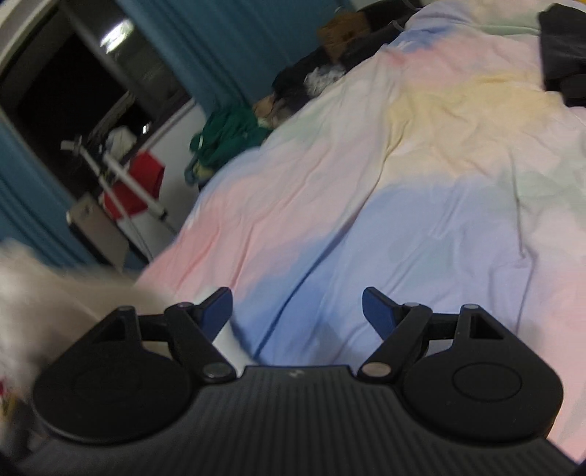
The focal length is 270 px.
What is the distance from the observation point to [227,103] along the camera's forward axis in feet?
5.516

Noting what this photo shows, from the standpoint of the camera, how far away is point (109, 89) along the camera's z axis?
1550mm

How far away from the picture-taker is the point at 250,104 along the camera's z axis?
69.37 inches

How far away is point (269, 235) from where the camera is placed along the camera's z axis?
1.326 feet

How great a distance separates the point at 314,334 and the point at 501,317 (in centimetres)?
17.8

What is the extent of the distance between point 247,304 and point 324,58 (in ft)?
6.603

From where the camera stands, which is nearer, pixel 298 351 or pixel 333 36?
pixel 298 351

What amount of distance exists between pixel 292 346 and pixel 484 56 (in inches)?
26.81

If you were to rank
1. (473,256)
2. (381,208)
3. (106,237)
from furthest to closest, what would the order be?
1. (106,237)
2. (381,208)
3. (473,256)

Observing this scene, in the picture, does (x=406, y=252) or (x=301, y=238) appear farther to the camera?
(x=301, y=238)

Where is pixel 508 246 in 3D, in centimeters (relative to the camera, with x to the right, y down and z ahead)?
(19.7, 1.4, 20.2)

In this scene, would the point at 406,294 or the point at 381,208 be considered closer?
the point at 406,294

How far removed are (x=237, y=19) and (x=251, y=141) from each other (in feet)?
3.505

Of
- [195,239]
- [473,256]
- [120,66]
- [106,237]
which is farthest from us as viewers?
[120,66]

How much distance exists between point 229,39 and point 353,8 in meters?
1.215

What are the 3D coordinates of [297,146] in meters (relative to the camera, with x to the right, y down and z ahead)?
(-0.002, -0.179, 0.552)

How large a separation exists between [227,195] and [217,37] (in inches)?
62.64

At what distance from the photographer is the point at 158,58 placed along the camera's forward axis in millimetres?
1550

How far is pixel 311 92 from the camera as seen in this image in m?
1.344

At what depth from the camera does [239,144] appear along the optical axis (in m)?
1.324

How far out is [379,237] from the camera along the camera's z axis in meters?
0.293

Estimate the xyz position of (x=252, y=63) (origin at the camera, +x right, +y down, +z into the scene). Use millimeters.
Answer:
(-333, -1198, 1658)

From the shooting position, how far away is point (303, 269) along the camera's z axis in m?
0.320
